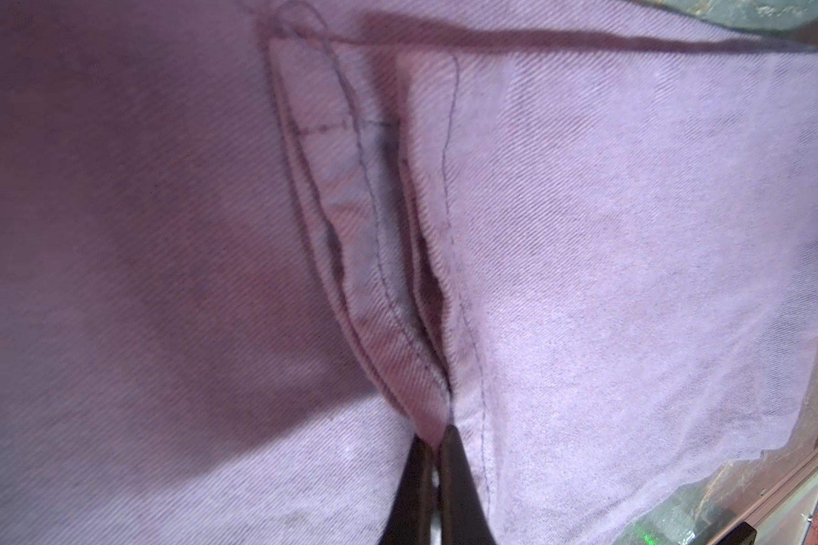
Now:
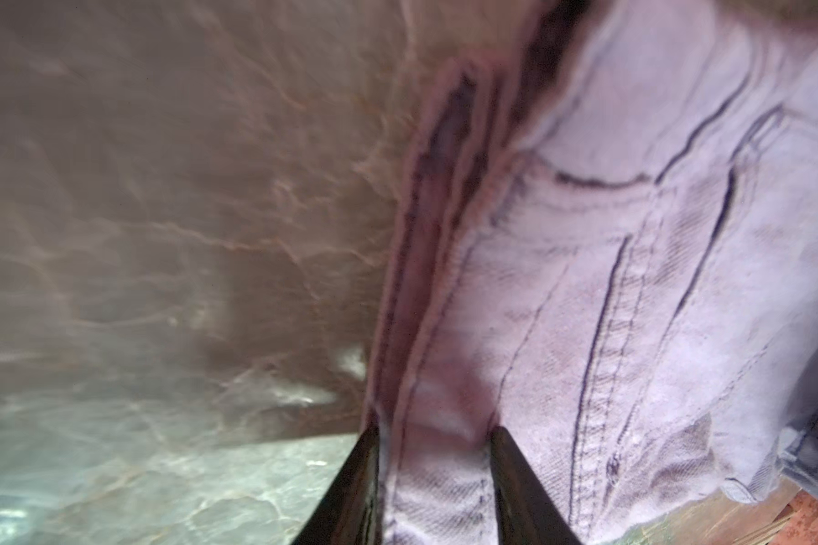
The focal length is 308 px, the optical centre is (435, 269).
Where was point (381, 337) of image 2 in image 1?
moved
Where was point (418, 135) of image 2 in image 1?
moved
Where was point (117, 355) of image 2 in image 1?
out of view
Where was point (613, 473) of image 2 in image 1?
out of view
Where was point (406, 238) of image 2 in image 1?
moved
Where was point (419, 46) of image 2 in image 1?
out of view
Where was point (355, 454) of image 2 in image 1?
on the gripper
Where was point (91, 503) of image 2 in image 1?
out of view
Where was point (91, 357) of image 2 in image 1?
out of view
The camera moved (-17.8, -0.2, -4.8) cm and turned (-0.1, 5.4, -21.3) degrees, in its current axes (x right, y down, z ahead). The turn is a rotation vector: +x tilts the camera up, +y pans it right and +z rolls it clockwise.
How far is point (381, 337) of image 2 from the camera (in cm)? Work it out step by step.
Match in image 1: it moved, so can't triangulate
Depth by eye ≈ 8.3 cm
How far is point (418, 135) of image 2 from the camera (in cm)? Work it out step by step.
Match in image 1: it moved, so can't triangulate
Depth by eye ≈ 7.1 cm
